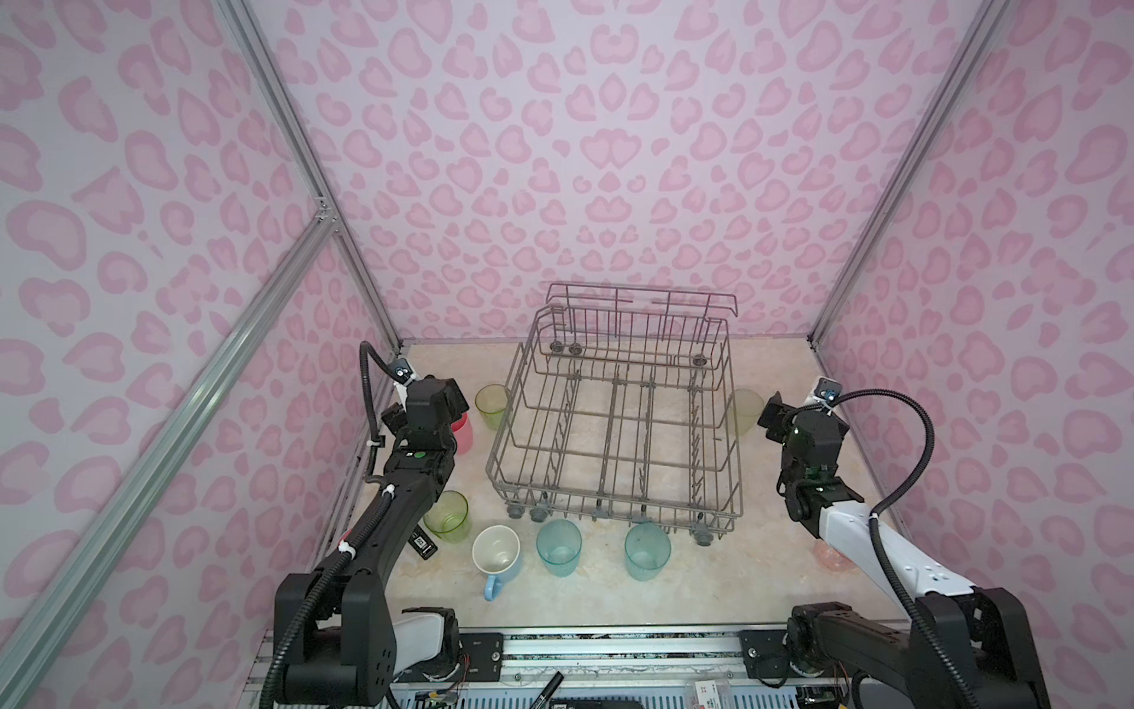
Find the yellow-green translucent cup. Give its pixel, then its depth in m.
(492, 413), 0.980 m
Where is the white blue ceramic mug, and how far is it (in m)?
(493, 545), 0.781 m
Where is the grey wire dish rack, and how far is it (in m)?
(616, 401), 1.052 m
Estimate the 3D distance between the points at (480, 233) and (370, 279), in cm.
30.9
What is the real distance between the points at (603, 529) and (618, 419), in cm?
25.0
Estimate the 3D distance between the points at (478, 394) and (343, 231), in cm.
46.3
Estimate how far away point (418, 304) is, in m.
1.17
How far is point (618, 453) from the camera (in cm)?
96.9
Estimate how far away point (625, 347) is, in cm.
117.0
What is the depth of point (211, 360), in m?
0.66
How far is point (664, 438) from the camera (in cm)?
103.1
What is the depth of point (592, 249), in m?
1.06
